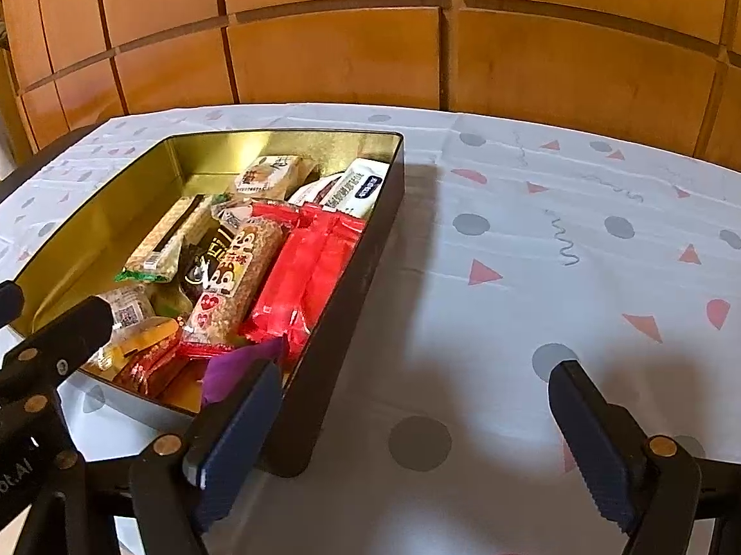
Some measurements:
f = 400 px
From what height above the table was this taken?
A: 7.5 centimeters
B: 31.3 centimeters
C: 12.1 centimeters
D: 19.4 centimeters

D

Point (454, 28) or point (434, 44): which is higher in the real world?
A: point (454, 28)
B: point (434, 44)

A

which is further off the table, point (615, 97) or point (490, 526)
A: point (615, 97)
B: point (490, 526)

A

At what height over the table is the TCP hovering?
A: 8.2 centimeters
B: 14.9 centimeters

A

